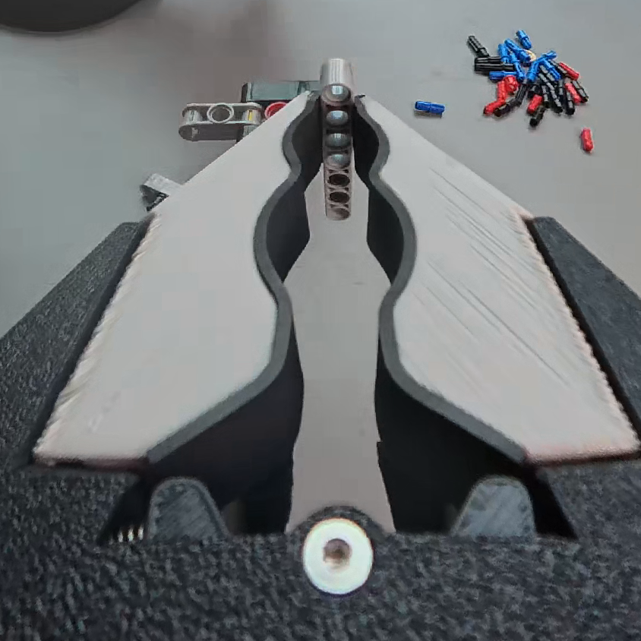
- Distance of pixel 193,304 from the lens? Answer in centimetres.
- 8.4 centimetres, roughly.
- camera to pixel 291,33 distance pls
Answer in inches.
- Roughly 13.2 inches.
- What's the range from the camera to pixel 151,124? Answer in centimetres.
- It's roughly 28.2 centimetres from the lens.
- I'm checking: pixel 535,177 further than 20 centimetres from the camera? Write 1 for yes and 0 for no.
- 1
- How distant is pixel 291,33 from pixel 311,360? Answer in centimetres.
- Just about 21.1 centimetres.
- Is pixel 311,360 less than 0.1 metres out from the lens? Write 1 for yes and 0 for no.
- 0
